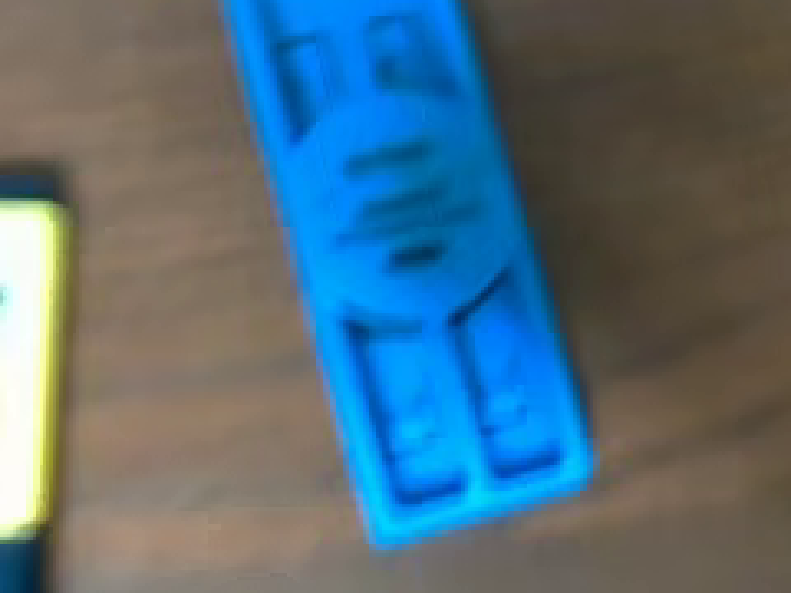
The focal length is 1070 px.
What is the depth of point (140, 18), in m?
0.27
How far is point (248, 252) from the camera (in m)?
0.27
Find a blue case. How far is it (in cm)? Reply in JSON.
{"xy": [354, 54], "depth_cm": 26.5}
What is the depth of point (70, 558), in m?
0.25
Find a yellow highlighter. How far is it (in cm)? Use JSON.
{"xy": [4, 232], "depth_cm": 24.5}
